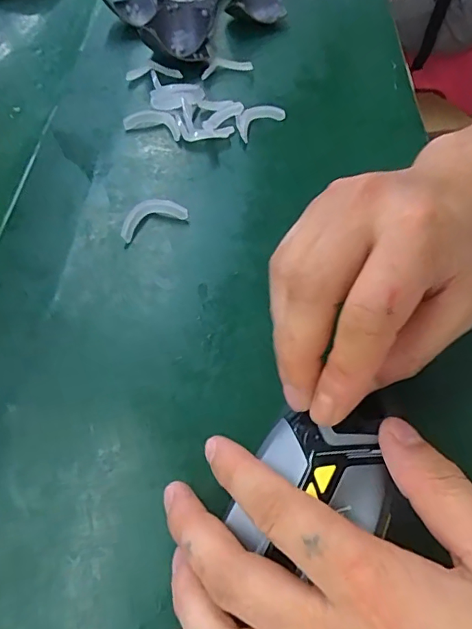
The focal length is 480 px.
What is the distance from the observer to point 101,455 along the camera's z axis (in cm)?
24.1

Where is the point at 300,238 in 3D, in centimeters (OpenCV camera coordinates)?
(3.0, -3.5, 22.4)

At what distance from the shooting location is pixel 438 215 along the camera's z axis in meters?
0.19

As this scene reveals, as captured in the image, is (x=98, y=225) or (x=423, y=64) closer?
(x=98, y=225)

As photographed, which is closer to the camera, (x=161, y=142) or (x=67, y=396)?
(x=67, y=396)

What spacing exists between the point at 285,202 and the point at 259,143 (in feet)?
0.21

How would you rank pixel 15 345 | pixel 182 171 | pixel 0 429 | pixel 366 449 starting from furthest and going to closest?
1. pixel 182 171
2. pixel 15 345
3. pixel 0 429
4. pixel 366 449

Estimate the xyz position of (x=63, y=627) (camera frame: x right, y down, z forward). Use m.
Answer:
(-0.072, 0.131, 0.202)

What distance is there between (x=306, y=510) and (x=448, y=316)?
0.342 feet

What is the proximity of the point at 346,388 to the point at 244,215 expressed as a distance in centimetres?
17.2

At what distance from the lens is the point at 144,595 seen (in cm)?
20.9

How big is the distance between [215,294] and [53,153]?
17.9 cm

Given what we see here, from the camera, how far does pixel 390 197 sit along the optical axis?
8.04 inches

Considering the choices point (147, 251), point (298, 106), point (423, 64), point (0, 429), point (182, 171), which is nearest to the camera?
point (0, 429)

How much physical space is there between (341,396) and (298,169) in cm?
21.8

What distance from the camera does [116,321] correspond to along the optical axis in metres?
0.28

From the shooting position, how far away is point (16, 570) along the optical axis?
21.3cm

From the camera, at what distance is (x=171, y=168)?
0.36 meters

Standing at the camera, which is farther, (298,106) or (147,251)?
(298,106)

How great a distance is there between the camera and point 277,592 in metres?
0.17

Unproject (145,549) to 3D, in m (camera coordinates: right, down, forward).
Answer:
(-0.041, 0.106, 0.219)

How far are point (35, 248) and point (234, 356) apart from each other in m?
0.15

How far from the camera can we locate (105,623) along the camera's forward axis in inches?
7.97
